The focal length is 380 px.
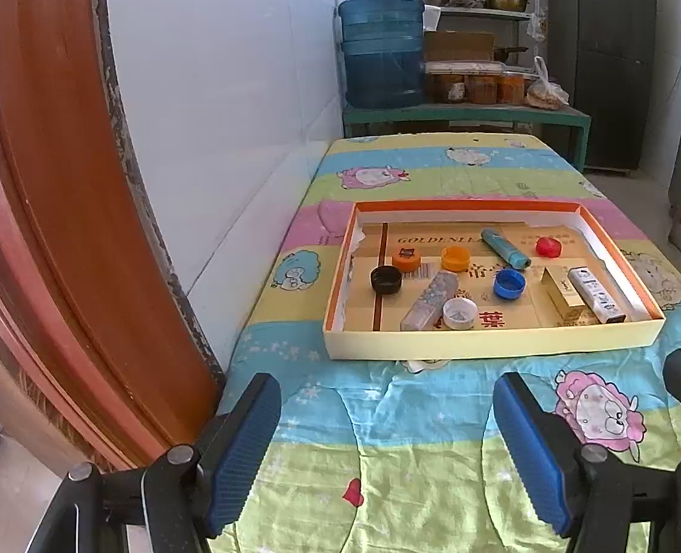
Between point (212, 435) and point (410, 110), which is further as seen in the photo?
point (410, 110)

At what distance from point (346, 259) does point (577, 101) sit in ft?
6.675

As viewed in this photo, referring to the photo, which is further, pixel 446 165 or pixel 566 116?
pixel 566 116

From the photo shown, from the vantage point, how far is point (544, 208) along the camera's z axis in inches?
16.51

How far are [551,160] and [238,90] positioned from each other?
603 millimetres

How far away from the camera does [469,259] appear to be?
0.360 metres

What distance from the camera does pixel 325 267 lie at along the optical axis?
0.411 meters

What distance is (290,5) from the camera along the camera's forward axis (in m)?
0.499

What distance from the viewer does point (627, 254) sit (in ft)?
1.187

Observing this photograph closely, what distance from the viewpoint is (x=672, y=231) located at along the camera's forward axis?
1157 millimetres

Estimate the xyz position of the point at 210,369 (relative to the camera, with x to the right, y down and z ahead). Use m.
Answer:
(-0.112, 0.077, 0.298)

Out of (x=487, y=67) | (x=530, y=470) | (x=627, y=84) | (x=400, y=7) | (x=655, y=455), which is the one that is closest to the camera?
(x=530, y=470)

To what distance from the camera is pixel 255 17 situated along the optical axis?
372 mm

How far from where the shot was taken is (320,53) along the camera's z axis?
0.748 meters

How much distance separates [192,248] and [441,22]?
2277mm

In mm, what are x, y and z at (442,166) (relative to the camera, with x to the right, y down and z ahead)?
(179, -197, 629)

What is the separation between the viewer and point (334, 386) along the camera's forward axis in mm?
279

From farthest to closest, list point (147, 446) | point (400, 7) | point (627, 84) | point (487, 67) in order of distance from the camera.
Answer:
point (627, 84)
point (487, 67)
point (400, 7)
point (147, 446)

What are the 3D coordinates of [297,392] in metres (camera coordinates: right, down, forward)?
(-0.035, 0.090, 0.280)

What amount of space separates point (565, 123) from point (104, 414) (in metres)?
1.299

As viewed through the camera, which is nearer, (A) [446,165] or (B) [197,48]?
(B) [197,48]

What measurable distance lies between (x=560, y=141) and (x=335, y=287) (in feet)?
7.362

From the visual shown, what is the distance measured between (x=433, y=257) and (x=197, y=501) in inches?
14.11
